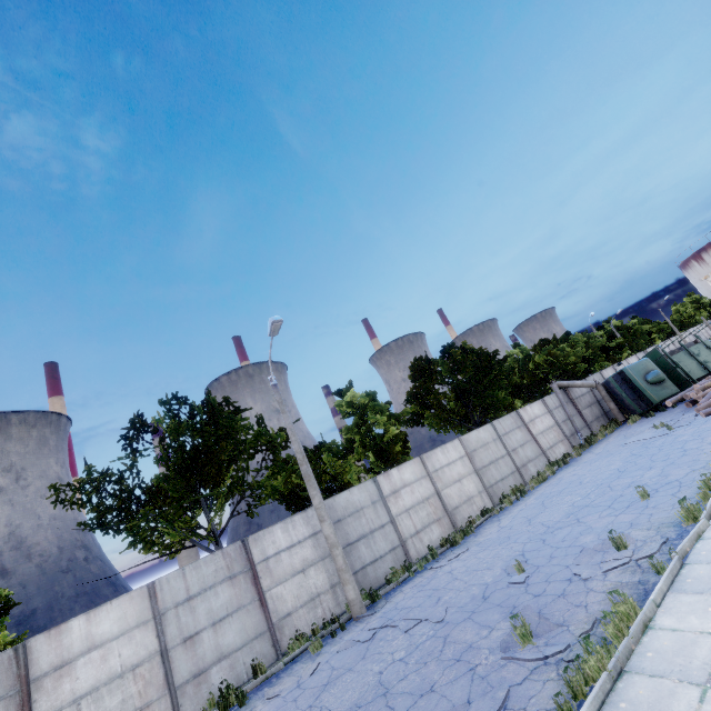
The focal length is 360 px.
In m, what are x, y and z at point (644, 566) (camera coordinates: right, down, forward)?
(5.89, 4.28, 7.23)

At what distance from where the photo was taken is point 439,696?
625cm

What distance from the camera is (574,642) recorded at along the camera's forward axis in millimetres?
6008

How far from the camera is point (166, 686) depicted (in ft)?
32.4

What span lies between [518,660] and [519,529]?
24.9 feet

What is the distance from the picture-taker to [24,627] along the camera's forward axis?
180ft

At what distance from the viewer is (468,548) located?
13297 mm

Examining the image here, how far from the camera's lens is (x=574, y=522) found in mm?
11148

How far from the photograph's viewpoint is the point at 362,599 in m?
12.6

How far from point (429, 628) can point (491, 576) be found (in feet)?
8.13

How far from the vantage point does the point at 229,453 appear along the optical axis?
705 inches

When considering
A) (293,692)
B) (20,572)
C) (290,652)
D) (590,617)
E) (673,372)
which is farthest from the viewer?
(20,572)

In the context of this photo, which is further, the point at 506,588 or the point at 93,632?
the point at 93,632

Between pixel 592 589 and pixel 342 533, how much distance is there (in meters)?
8.82

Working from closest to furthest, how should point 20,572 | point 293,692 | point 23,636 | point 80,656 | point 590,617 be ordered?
point 590,617, point 293,692, point 80,656, point 23,636, point 20,572

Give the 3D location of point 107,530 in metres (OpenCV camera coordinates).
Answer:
(-11.15, 7.86, 15.96)

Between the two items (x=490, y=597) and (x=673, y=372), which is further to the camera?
(x=673, y=372)

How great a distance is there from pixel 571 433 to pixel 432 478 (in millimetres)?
12356

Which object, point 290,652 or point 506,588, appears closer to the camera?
point 506,588

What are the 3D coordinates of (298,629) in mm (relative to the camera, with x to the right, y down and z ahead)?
(-1900, 9093, 11805)

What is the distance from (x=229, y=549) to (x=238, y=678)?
136 inches

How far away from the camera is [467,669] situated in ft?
21.7

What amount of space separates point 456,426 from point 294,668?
57.4ft
